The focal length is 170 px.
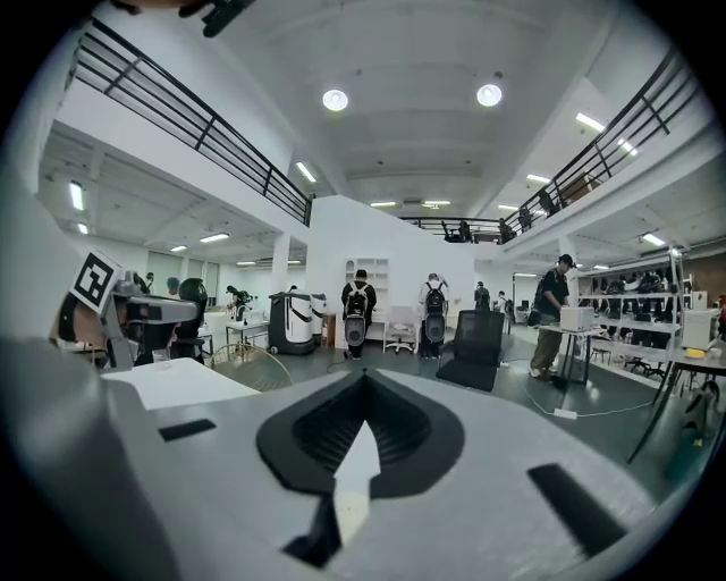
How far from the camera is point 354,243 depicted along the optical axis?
3.827 meters

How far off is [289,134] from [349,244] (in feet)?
11.003

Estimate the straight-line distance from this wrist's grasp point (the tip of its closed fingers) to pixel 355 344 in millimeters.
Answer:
2616

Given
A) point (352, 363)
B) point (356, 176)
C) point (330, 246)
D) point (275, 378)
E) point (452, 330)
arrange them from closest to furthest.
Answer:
point (275, 378), point (352, 363), point (452, 330), point (330, 246), point (356, 176)

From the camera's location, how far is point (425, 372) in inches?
88.49

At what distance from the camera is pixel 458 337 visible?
161.0 cm

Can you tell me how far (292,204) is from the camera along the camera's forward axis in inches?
161.51

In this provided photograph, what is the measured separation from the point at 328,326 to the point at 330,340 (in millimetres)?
318

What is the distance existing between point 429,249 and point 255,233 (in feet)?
13.953

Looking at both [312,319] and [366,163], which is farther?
[366,163]

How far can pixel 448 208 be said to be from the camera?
728.1 centimetres

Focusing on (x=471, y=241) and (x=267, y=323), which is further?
(x=471, y=241)

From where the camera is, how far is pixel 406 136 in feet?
13.705

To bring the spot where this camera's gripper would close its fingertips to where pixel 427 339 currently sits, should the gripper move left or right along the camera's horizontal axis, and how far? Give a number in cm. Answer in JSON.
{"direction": "right", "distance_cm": 112.6}

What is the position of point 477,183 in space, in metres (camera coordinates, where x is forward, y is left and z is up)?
(5.421, -4.353, 3.957)

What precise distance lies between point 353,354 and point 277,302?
1579 millimetres

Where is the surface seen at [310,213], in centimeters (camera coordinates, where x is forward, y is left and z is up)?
(424.9, 148.6, 187.7)

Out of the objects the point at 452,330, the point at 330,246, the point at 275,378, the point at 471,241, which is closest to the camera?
the point at 275,378

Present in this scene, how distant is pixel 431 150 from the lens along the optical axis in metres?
4.520

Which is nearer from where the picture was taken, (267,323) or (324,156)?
(267,323)

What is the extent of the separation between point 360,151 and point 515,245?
18.501ft

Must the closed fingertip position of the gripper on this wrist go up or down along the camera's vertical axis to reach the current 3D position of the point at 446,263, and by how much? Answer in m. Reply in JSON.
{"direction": "up", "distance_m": 0.489}

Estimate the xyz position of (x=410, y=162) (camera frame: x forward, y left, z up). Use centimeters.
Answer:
(523.2, -157.1, 432.1)

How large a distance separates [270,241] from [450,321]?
15.735ft

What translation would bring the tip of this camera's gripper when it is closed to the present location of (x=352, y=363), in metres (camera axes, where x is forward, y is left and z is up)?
(2.457, 0.211, -1.215)

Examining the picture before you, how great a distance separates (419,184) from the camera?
6.267 metres

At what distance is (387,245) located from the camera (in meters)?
3.685
